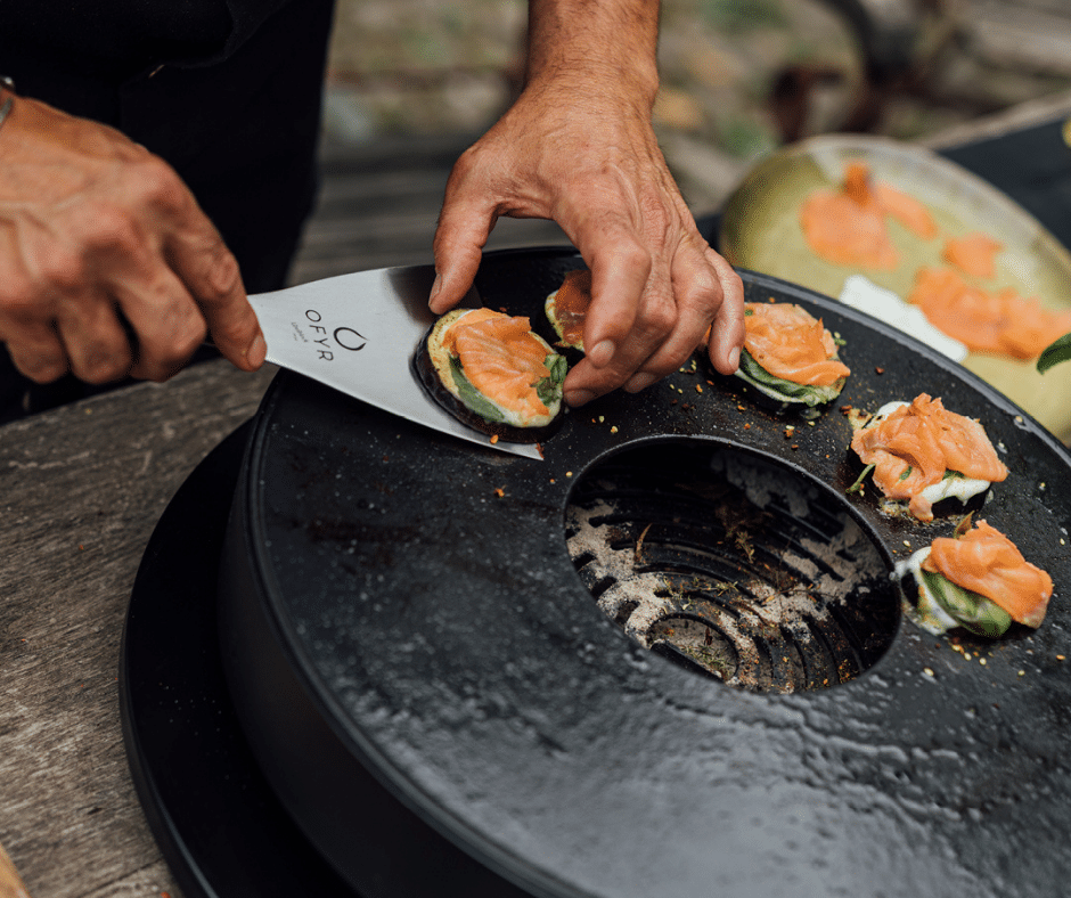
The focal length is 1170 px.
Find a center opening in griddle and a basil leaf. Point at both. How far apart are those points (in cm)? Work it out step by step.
Center opening in griddle: pixel (732, 565), depth ≈ 54.0 cm
Basil leaf: pixel (785, 385), depth ≈ 51.2 cm
Difference across the image ≈ 8.4 cm
Depth difference = 54.0 − 51.2 = 2.8 cm
Straight-line distance = √(difference across the image² + depth difference²) = √(8.4² + 2.8²) = 8.9 cm
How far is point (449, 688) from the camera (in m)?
0.397
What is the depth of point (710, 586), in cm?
53.0
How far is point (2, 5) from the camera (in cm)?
48.5
